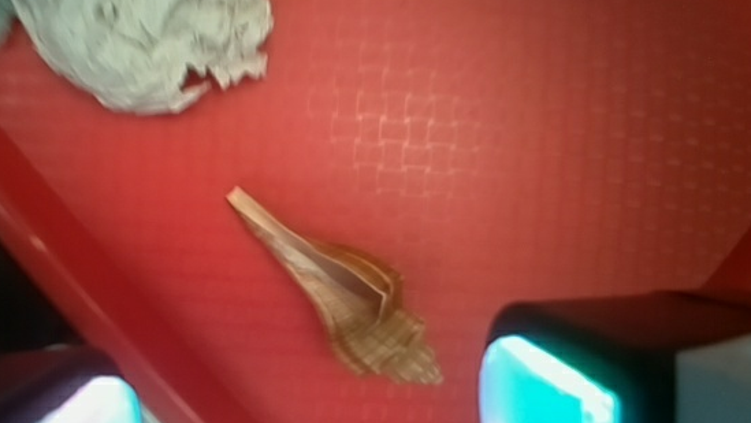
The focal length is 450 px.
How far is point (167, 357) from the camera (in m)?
0.152
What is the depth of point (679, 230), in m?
0.166
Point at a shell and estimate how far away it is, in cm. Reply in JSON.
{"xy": [335, 293], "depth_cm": 13.8}
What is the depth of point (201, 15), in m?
0.135
